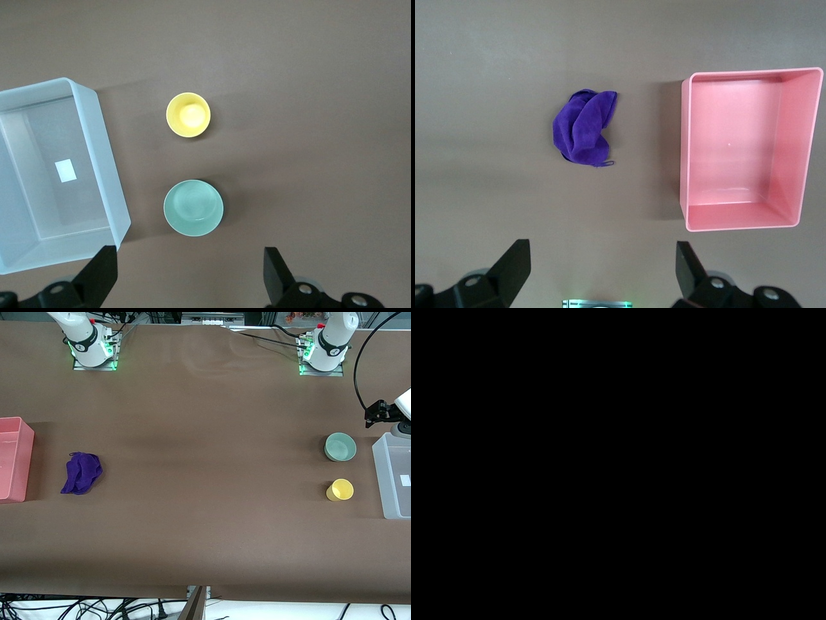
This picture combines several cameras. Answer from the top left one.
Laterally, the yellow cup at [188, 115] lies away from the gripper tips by 3.0 centimeters left.
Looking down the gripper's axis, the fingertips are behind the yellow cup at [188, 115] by 35.3 centimeters.
